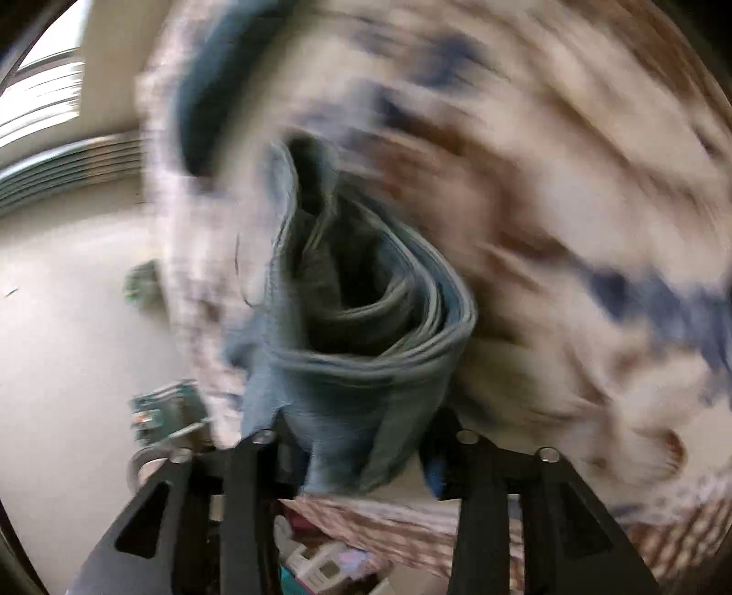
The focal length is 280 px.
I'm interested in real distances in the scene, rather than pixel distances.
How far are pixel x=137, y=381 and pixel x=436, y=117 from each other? approximately 1932 millimeters
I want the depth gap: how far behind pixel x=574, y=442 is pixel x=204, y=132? approximately 123 millimeters
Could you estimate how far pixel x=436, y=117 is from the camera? approximately 112 millimeters
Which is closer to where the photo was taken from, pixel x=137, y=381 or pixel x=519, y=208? pixel x=519, y=208
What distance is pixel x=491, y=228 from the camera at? approximately 113 millimeters
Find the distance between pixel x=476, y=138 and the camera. approximately 103 millimeters
